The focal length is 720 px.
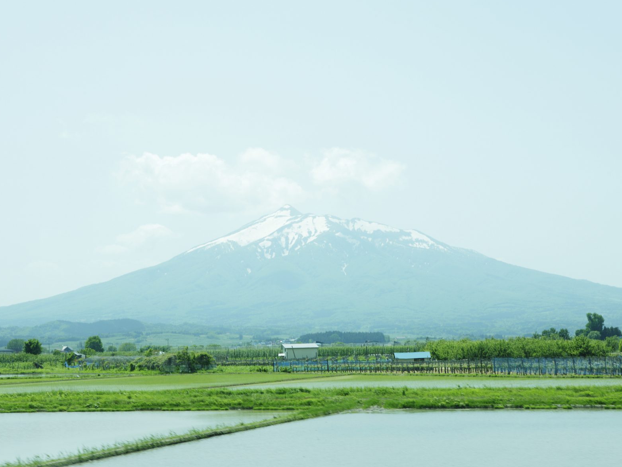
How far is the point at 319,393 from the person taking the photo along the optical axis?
35.1 metres

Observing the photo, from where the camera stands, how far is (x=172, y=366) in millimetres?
66835

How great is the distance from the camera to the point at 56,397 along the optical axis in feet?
119

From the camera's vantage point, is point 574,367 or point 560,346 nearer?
point 574,367

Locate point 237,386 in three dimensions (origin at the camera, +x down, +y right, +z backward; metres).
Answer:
(9.33, -4.50, -43.87)

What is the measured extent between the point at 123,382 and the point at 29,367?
3320cm

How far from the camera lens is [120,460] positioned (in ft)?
63.2

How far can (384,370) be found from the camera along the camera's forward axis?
2606 inches

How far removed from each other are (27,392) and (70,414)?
35.8 ft

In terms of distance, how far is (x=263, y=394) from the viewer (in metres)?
35.8

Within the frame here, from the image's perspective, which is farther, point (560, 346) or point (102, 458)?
point (560, 346)

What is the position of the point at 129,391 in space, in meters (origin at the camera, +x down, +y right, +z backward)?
(8.91, -10.23, -40.75)

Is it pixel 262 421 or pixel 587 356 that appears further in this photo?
pixel 587 356

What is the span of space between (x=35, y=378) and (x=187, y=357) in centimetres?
1351

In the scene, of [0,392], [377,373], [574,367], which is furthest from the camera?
[377,373]

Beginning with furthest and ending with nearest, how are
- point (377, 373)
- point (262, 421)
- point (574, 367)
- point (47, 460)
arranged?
1. point (377, 373)
2. point (574, 367)
3. point (262, 421)
4. point (47, 460)

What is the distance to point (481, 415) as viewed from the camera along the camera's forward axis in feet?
90.2

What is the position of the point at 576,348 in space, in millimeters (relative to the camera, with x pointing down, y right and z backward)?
(10996, 25381, -68800)

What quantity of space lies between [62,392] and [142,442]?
19.8m

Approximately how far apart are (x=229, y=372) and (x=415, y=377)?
1890 centimetres

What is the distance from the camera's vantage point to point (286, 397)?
1320 inches

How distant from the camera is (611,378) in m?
46.4

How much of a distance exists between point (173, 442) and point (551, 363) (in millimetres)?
41913
